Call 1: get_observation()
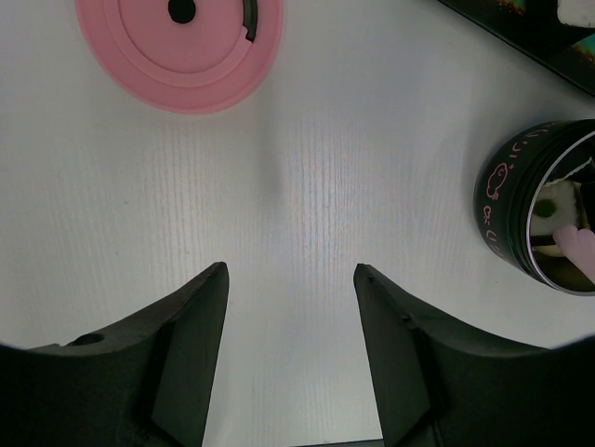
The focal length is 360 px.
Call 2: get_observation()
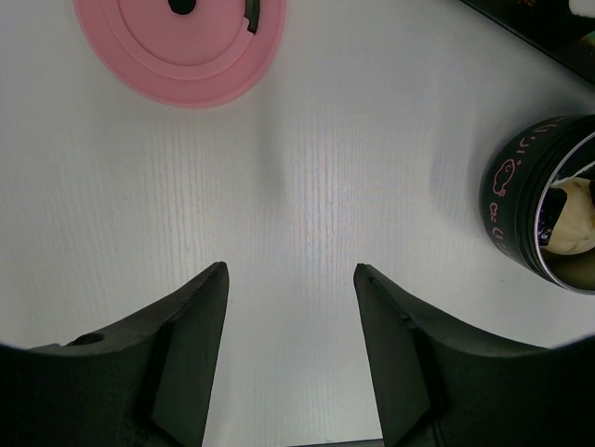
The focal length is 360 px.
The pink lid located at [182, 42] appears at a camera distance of 21.7 cm.
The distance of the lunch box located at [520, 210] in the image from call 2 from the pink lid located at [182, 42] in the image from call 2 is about 23.9 cm.
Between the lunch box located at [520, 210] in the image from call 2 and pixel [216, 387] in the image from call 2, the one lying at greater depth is pixel [216, 387] in the image from call 2.
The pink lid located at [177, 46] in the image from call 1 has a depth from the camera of 22.2 cm.
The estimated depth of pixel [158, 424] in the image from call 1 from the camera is 7.6 cm.
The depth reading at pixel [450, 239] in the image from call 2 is 29.2 cm.
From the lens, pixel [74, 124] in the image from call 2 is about 23.8 cm away.
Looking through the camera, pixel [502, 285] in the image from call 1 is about 31.4 cm away.
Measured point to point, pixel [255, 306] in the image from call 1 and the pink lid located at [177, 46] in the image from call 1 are 19.3 cm apart.
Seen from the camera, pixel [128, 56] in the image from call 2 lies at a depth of 21.5 cm.
